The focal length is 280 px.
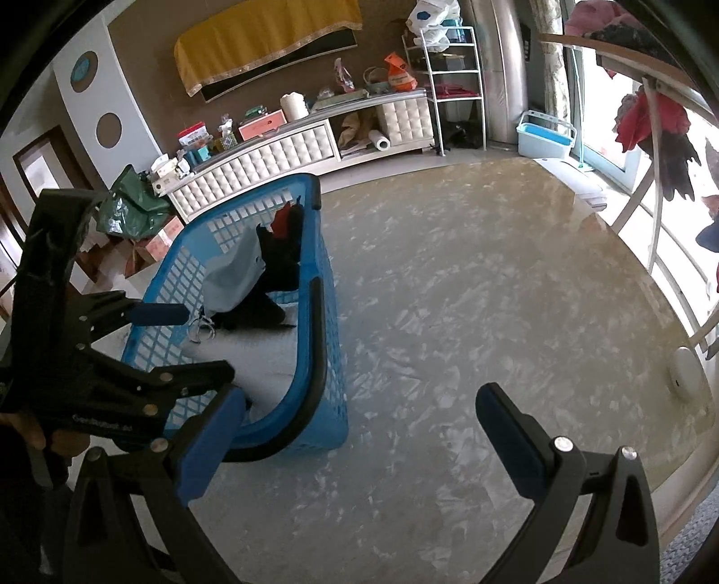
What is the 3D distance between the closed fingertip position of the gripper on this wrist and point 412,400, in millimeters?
109

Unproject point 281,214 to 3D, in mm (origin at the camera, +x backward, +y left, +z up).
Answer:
(-185, 58, 67)

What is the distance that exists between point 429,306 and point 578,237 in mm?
245

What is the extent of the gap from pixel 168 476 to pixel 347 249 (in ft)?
1.110

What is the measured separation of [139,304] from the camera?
15.9cm

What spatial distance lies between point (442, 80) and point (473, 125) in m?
0.353

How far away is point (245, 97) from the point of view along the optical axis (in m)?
1.260

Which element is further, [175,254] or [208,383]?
[175,254]

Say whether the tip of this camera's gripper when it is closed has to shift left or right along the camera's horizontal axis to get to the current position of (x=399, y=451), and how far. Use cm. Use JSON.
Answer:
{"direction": "right", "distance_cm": 2.9}

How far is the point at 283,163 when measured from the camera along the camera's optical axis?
55.59 inches

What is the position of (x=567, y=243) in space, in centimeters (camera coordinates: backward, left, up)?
(-28.1, -27.0, 8.3)

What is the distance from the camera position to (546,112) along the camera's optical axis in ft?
3.556

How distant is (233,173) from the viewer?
1390 mm

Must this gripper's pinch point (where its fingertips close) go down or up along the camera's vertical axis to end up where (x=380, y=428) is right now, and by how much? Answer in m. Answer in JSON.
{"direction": "down", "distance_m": 0.064}

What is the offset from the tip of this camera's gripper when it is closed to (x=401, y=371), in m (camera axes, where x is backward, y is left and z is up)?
(-0.111, -0.034, -0.022)

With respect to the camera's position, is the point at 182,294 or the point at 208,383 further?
the point at 182,294

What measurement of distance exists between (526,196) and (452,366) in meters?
0.320

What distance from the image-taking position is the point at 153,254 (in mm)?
1348

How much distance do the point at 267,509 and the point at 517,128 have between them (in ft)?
6.021

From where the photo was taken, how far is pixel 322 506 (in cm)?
18.1

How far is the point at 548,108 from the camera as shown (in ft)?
3.453

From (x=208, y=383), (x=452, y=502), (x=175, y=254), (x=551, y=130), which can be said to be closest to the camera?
(x=208, y=383)

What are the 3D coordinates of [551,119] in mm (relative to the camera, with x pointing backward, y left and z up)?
(-1056, -1131, 1116)

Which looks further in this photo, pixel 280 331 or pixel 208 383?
pixel 280 331

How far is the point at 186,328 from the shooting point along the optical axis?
9.27 inches

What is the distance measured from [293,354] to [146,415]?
14.1 cm

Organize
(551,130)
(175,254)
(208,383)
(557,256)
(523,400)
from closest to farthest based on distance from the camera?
(208,383) < (523,400) < (175,254) < (557,256) < (551,130)
